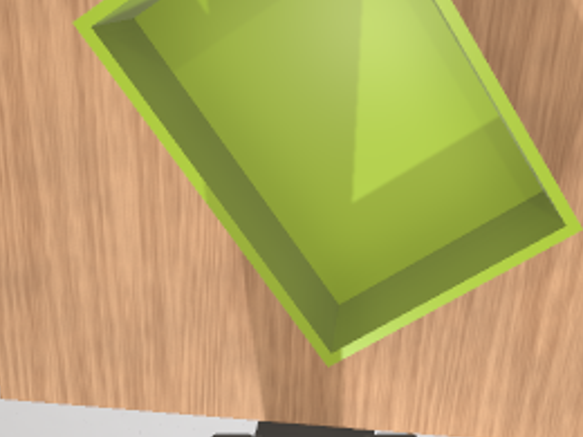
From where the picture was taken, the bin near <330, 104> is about 383 mm away.
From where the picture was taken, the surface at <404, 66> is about 369 mm away.
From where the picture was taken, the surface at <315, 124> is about 388 mm away.
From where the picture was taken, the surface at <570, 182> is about 381 mm away.
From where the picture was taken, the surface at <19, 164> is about 426 mm away.
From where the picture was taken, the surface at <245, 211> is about 374 mm away.
